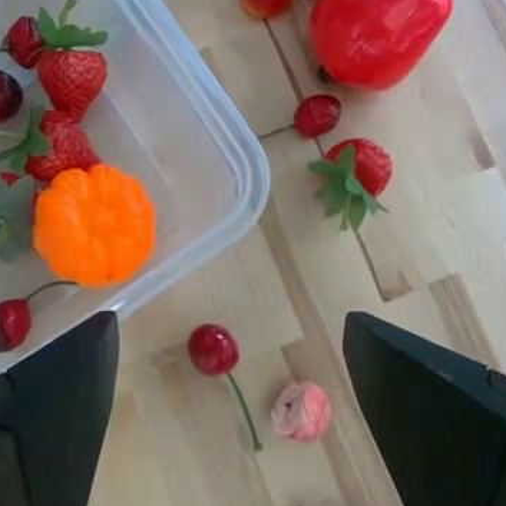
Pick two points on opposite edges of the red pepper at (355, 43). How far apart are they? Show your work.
Real size ≈ 5.4 cm
Endpoints: (310, 43), (433, 43)
Size in the image = 433 - 310 = 123 px
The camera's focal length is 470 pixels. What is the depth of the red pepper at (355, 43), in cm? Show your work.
Depth = focal length × real size / size in the image = 470 × 5.4 / 123 = 20.6 cm
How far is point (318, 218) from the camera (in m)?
0.24
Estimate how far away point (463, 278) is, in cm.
23.8
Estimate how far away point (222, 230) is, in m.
0.17
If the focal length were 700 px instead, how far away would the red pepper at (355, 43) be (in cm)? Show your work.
Depth = focal length × real size / size in the image = 700 × 5.4 / 123 = 30.7 cm
